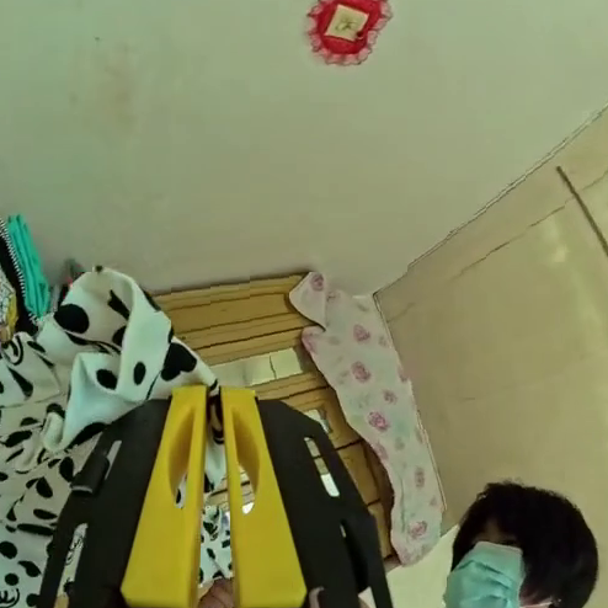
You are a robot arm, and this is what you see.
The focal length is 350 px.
Input: Which one is less deep in the scene, the spot at pixel (456,372) or the spot at pixel (235,304)? Tell me briefly.
Output: The spot at pixel (235,304).
Input: Which one is less deep in the scene, the spot at pixel (379,116) or the spot at pixel (463,233)? Tell me briefly.
Output: The spot at pixel (379,116).
Input: Which one is less deep in the scene, the spot at pixel (479,452) or the spot at pixel (289,238)? Tell me briefly.
Output: The spot at pixel (289,238).
Input: I need the actual distance from the spot at pixel (456,372) to the spot at pixel (513,363), not the on-screen one. Round it. Tell me briefly.
Output: Just about 2 feet.
Input: From the camera, how far is the spot at pixel (513,363)? Round it. Answer in a sentence.
Output: It's 8 feet away.
Input: Measure the spot at pixel (463,233) to the spot at pixel (289,238), straight line. Round it. Tell me briefly.
Output: roughly 5 feet
Input: The spot at pixel (235,304) and the spot at pixel (379,116): distance? Round it. Tell me briefly.
Output: 5 feet or so.
